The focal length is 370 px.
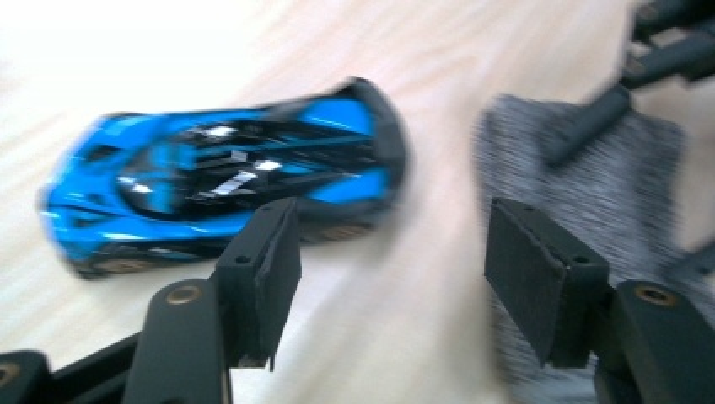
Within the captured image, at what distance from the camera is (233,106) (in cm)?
19.6

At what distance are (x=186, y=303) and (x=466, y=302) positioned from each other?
0.13m

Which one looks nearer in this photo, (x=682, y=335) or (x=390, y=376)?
(x=682, y=335)

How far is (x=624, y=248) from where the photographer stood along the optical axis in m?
0.15

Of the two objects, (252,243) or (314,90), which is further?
(314,90)

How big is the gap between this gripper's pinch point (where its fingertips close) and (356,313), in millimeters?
62

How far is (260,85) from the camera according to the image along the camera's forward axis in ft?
0.67

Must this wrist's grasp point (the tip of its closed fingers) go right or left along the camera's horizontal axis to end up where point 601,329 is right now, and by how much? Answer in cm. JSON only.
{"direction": "right", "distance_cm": 3.4}

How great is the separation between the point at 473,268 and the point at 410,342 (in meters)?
0.05

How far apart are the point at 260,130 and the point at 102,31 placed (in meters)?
0.14

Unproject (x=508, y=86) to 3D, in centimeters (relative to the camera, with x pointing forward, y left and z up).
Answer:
(22.3, -9.2, 7.1)

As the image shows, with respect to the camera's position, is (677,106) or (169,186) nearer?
(169,186)

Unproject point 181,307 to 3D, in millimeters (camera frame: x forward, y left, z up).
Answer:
(62, 30, -18)

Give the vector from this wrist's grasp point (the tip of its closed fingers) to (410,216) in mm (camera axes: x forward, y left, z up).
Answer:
(66, -16, 1)

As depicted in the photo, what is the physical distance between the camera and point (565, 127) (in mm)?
159

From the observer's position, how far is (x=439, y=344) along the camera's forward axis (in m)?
0.16

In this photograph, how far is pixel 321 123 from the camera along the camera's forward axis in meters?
0.16

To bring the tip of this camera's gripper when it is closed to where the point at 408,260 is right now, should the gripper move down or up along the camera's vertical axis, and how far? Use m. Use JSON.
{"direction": "down", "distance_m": 0.020}

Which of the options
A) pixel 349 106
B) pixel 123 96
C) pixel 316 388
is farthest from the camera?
pixel 123 96

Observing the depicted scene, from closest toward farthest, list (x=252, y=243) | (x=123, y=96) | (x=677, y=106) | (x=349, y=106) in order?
(x=252, y=243)
(x=349, y=106)
(x=123, y=96)
(x=677, y=106)

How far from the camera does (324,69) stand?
0.21 metres

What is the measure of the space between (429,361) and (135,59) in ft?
0.71

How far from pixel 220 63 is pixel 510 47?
0.596 ft

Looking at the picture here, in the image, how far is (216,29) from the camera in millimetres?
217

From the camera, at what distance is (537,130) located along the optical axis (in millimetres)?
173

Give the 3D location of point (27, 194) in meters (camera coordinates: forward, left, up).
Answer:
(0.166, 0.151, 0.004)

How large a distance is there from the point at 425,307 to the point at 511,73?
158 millimetres
